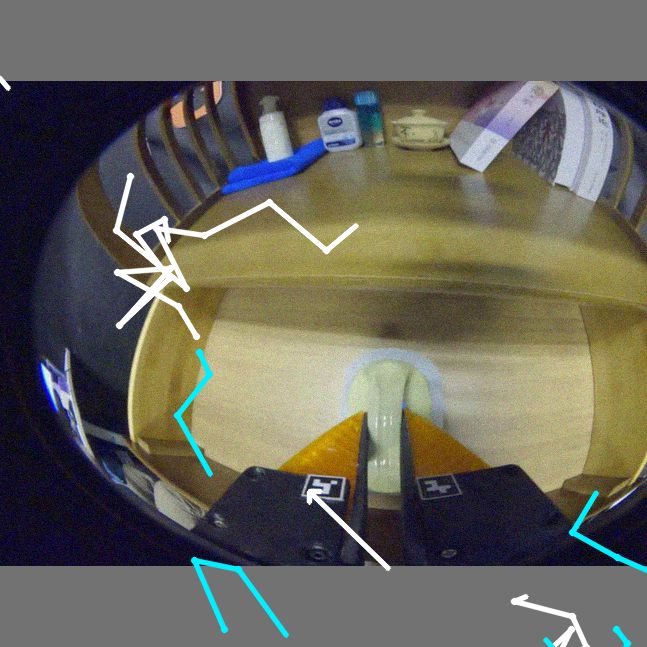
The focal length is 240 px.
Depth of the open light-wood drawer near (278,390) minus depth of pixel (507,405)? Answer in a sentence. Behind pixel (507,405), at a greater camera distance, sits the open light-wood drawer near (278,390), by 3.4 inches.
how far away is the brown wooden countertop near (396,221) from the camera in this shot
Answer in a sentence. Measured from the camera, the brown wooden countertop near (396,221) is 5.8 inches away.
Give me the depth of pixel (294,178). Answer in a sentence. Along the camera's viewing axis, pixel (294,178) is 10.1 inches out.
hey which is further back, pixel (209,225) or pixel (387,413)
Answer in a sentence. Of pixel (209,225) and pixel (387,413), the one farther from the camera is pixel (209,225).
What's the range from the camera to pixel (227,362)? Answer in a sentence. From the viewpoint of this photo, pixel (227,362) is 11.2 inches away.
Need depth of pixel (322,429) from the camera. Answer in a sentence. Pixel (322,429) is at a depth of 8.2 inches.
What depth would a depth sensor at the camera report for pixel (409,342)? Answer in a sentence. Pixel (409,342) appears at a camera distance of 8.8 inches.
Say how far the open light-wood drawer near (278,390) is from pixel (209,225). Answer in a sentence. The real-world distance between the open light-wood drawer near (278,390) and pixel (209,225) is approximately 9.6 inches.
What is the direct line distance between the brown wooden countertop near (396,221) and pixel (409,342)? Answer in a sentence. As the crow flies, the brown wooden countertop near (396,221) to pixel (409,342) is 5.4 inches.
